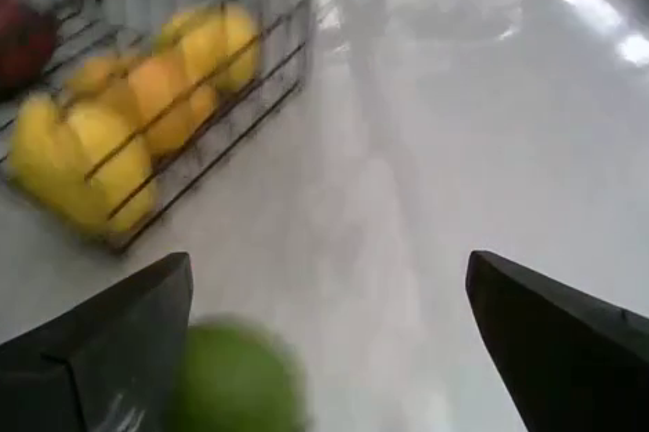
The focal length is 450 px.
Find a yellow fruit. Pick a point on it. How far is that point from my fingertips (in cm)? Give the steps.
Where the fingertips would meet: at (331, 274), depth: about 10.9 cm
Yellow fruit: at (207, 33), depth: about 25.0 cm
Forward = object depth - fingertip depth = 25.0 - 10.9 = 14.1 cm
Right of the fingertips: about -5.6 cm
Down from the fingertips: about -11.2 cm
Distance = sqrt(forward^2 + right^2 + down^2) = sqrt(14.1^2 + (-5.6)^2 + (-11.2)^2) = 18.9 cm
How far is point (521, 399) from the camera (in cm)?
8.6
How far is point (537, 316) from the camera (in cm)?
8.0
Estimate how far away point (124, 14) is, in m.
0.413
